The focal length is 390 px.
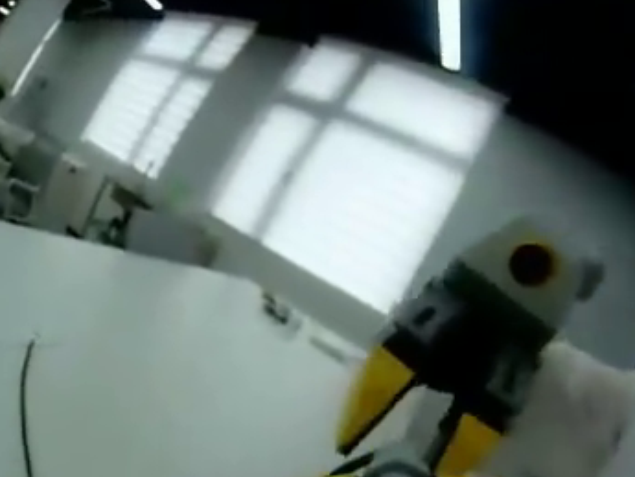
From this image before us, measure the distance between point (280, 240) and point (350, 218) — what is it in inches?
19.63

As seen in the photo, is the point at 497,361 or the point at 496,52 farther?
the point at 496,52

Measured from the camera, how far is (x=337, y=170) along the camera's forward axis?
2.619 meters

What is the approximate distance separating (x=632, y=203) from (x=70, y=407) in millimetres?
2899

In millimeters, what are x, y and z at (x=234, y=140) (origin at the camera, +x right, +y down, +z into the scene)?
(-655, -760, 2921)

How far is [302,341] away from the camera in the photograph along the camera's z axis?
149.7 centimetres

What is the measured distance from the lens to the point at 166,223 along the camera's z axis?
1694 millimetres

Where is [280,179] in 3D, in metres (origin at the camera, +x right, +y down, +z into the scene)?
(-0.266, -0.417, 2.733)

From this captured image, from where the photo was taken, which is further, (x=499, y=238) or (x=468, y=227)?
(x=468, y=227)

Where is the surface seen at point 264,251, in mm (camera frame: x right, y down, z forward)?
(-368, 82, 2670)

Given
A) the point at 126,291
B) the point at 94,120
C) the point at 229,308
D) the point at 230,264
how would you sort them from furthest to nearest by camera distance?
1. the point at 94,120
2. the point at 230,264
3. the point at 229,308
4. the point at 126,291

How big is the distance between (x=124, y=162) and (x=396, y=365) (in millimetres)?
3719

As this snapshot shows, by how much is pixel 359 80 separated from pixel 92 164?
2686mm

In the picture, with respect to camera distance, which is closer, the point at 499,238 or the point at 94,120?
the point at 499,238

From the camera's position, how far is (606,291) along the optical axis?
1.919 meters

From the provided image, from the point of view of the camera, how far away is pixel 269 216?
2706mm

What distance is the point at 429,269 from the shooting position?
2315mm

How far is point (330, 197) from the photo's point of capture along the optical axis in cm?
259.7

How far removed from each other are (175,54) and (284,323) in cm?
308.9

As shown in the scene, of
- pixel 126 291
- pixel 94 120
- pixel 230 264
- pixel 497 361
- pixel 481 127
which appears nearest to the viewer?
pixel 497 361

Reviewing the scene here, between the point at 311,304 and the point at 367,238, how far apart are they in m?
0.554

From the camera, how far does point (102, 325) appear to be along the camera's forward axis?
0.724 m

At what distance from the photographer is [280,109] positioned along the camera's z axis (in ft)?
9.359
